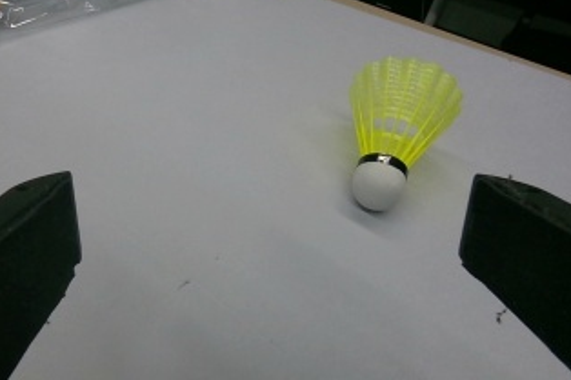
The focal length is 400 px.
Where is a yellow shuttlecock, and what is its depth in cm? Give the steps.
Pixel: (406, 93)
Edges: (356, 165), (430, 62)
Span in pixels = sqrt((430 - 356)^2 + (165 - 62)^2) = 127 px
Physical span: about 7.1 cm
Distance = focal length * physical span / span in pixels = 400 * 7.1 / 127 = 22.4 cm
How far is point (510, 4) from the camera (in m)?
1.364
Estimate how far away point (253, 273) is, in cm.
17.5
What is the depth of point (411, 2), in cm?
170.6
